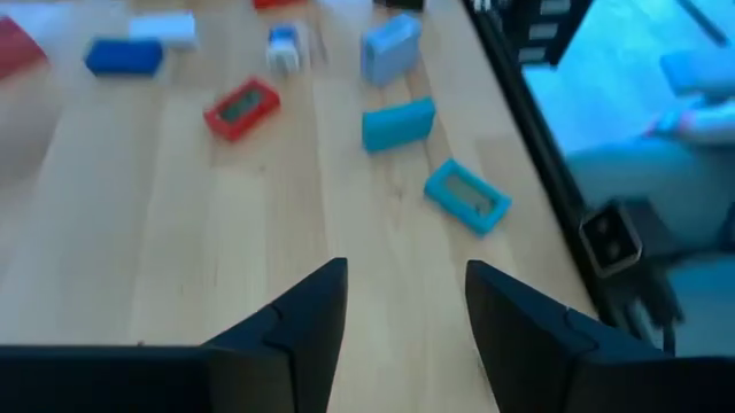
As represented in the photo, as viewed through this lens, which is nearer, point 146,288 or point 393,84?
point 146,288

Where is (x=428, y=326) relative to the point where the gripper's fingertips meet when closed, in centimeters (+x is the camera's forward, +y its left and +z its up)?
(15.1, -3.1, -6.2)

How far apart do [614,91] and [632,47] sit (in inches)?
12.69

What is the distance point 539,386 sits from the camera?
6.8cm

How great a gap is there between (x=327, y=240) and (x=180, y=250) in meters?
0.112

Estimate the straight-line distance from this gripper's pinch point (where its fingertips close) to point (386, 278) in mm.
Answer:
170

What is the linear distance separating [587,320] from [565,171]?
0.960 ft

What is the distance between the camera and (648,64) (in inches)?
61.62

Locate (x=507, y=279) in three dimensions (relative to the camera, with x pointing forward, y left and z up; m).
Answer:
(0.091, -0.033, -0.017)

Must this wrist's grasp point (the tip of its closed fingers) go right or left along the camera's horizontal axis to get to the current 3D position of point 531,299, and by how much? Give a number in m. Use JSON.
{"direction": "right", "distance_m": 0.024}

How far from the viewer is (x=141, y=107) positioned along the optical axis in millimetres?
351

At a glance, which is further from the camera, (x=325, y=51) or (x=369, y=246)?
(x=325, y=51)

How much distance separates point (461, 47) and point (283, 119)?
0.704ft

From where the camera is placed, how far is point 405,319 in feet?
0.862

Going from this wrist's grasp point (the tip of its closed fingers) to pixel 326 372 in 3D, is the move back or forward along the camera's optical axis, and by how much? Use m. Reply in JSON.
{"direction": "back", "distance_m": 0.028}

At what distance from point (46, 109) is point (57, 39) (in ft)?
0.341

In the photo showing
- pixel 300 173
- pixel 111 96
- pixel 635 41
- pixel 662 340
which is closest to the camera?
pixel 662 340

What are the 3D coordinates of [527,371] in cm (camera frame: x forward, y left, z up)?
(7.1, -3.0, -3.1)

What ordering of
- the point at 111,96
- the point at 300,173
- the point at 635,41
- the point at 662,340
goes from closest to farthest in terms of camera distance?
1. the point at 662,340
2. the point at 300,173
3. the point at 111,96
4. the point at 635,41

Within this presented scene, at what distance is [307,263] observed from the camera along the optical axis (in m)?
0.280

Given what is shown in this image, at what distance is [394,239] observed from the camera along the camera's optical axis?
0.293 meters

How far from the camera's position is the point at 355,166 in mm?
325

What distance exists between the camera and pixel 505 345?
0.264 feet

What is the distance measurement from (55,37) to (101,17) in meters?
0.050

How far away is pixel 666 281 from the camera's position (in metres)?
0.239

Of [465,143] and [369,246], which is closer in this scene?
[369,246]

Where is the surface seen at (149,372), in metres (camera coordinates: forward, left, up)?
(0.036, 0.021, -0.016)
